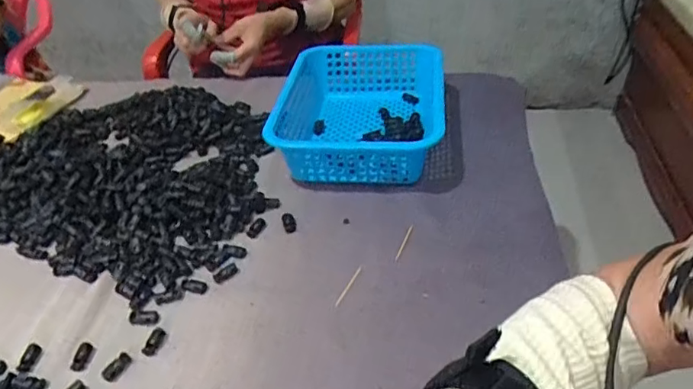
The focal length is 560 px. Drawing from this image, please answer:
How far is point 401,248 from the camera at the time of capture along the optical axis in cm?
62.2

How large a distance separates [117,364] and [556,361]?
40.3 cm

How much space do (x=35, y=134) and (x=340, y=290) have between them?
549 millimetres

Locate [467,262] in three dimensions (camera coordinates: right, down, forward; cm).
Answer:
(12.9, 7.3, 59.5)

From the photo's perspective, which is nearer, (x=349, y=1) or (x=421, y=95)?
(x=421, y=95)

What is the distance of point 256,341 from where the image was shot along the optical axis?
53.9 cm

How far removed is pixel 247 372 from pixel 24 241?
0.357 metres

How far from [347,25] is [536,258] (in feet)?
2.654

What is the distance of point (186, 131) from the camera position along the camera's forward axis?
2.697 feet

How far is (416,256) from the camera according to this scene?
60.7 cm

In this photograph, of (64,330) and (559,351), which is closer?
(559,351)

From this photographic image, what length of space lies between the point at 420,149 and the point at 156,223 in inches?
12.95

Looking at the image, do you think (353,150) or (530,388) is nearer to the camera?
(530,388)

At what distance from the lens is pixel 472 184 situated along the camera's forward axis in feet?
2.263

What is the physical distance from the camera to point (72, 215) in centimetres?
68.5

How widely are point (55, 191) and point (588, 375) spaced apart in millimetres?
662

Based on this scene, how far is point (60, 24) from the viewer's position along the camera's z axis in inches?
75.82

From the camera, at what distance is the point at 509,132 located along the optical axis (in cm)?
75.3

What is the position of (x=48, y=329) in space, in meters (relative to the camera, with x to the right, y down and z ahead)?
(-0.296, 0.135, 0.555)

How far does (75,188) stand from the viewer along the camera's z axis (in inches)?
27.91

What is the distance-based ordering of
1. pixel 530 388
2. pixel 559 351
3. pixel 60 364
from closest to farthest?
pixel 530 388
pixel 559 351
pixel 60 364

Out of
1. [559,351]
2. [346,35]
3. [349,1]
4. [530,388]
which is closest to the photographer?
[530,388]

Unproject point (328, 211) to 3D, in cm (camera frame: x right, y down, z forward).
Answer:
(-2.2, 2.1, 68.9)
